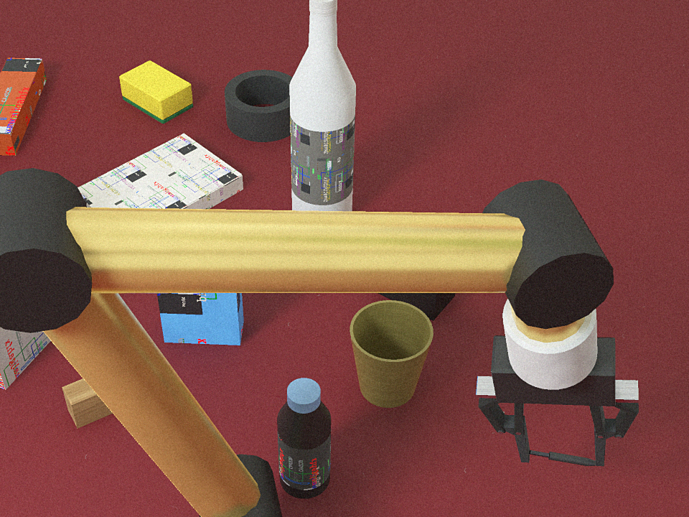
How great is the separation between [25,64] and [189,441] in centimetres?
88.6

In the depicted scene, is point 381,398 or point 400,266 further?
point 381,398

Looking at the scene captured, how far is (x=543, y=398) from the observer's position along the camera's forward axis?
0.796 meters

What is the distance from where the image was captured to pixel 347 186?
122.7cm

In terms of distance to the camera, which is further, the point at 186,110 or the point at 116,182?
the point at 186,110

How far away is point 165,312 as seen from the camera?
1080mm

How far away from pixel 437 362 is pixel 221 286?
522mm

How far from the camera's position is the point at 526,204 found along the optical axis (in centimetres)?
66.1

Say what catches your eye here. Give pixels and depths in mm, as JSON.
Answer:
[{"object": "bottle", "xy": [322, 119], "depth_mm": 1139}]

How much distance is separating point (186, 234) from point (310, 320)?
54.7cm

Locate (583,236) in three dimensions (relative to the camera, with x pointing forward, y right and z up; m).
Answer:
(0.642, 0.152, 0.014)

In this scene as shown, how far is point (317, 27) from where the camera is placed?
1.086 meters

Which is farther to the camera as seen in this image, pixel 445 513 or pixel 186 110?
pixel 186 110

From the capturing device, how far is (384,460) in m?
1.006

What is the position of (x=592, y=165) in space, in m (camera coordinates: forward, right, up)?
(1.359, 0.334, 0.125)

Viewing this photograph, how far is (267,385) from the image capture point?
1.072m

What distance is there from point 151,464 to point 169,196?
15.08 inches

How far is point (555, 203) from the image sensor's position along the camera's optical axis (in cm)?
66.0
